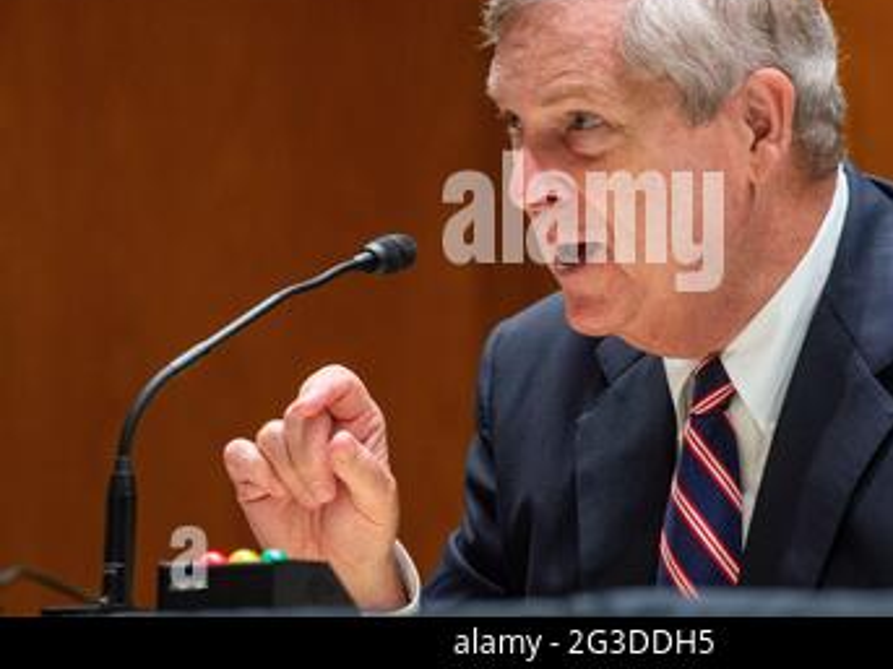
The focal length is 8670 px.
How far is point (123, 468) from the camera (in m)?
4.28
